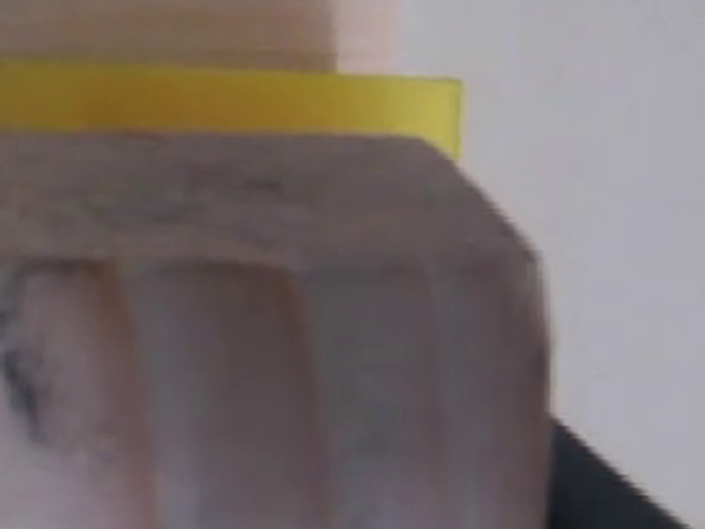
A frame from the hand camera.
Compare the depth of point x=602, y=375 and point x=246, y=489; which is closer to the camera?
point x=246, y=489
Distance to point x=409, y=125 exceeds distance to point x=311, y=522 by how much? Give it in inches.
3.0
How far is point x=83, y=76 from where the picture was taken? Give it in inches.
5.8
